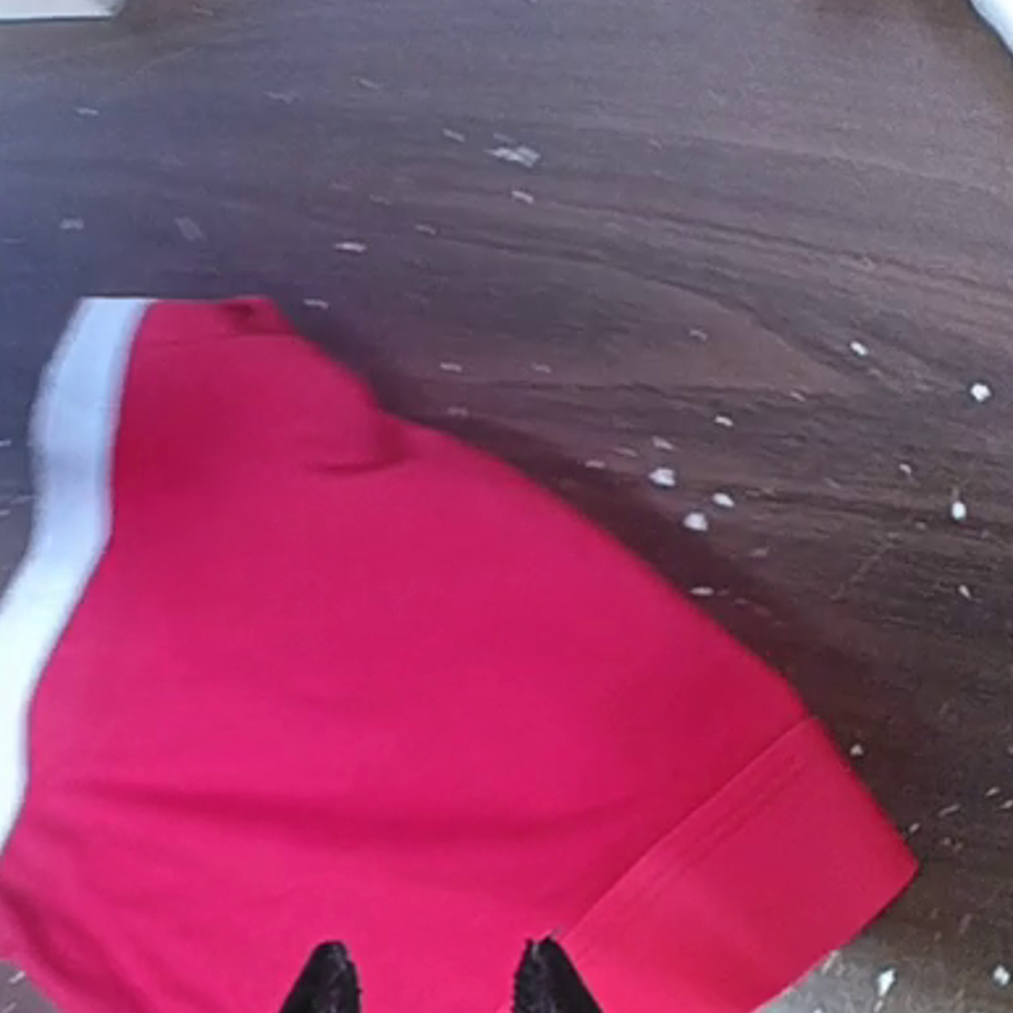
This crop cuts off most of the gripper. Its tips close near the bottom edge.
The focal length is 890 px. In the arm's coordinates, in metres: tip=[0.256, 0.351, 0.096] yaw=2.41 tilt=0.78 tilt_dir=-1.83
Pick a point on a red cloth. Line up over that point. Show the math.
Red cloth: at (366, 699)
Spot straight below the gripper: (591, 884)
Gap right in the picture ≈ -0.049 m
Gap up in the picture ≈ 0.038 m
Picture right, in the arm's axes = (cos(yaw), sin(yaw)) = (cos(2.41), sin(2.41)) = (-0.744, 0.668)
Picture up, in the arm's axes = (-sin(yaw), cos(yaw)) = (-0.668, -0.744)
Move = gap right · picture right + gap up · picture up = -0.049 · (-0.744, 0.668) + 0.038 · (-0.668, -0.744) = (0.011, -0.061) m
Target = tip + move = (0.256, 0.351) + (0.011, -0.061) = (0.267, 0.290) m
Length of the move = √(0.011² + (-0.061)²) = 0.062 m
Already lined up (within 0.02 m)? 0.062 ≥ 0.02, so no
